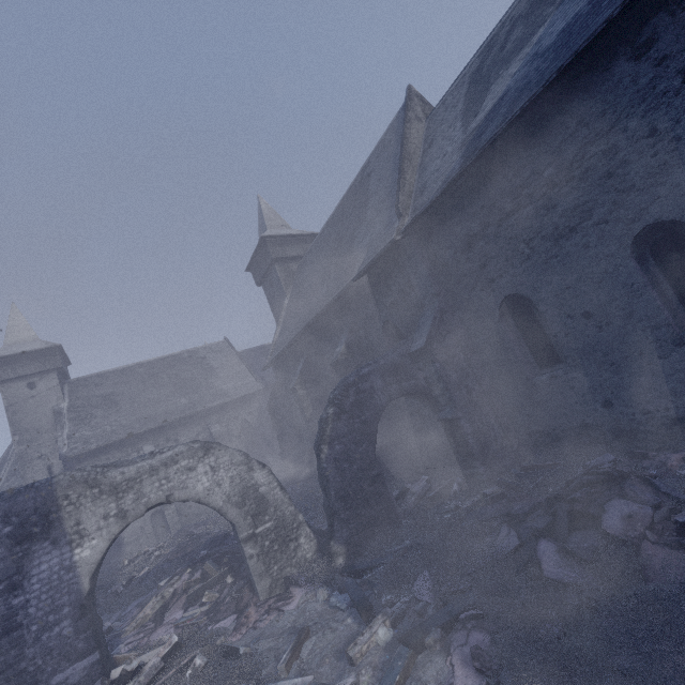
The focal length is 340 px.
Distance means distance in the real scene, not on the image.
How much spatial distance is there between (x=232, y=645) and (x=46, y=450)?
958 inches

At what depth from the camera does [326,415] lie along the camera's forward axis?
8625mm

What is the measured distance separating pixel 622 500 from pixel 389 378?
5.53m

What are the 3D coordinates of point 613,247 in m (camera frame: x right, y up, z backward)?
(5.16, 1.80, -6.52)

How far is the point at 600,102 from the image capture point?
20.2 ft

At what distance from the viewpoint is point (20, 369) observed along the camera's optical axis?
77.2 feet

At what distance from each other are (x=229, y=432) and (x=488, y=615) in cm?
2420

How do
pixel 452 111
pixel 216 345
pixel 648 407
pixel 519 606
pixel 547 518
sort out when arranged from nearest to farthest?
pixel 519 606
pixel 547 518
pixel 648 407
pixel 452 111
pixel 216 345

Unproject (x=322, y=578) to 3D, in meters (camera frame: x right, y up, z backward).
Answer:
(-0.42, -4.96, -7.20)

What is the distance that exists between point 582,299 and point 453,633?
6478mm

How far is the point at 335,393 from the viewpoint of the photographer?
8.90m

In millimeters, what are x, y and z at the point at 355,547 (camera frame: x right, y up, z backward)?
(302, -4624, -7727)

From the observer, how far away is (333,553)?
7516 millimetres

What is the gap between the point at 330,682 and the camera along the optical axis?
4754mm

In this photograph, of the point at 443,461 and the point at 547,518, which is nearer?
the point at 547,518

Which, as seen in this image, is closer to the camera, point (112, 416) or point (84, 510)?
point (84, 510)

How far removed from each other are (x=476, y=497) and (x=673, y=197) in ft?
21.8

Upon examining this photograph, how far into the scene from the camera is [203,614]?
8.45 meters

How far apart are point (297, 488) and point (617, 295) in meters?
16.0

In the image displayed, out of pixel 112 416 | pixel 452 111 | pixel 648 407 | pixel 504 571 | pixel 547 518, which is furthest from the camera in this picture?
pixel 112 416

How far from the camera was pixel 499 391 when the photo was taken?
30.3 ft

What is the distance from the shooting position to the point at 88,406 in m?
24.4
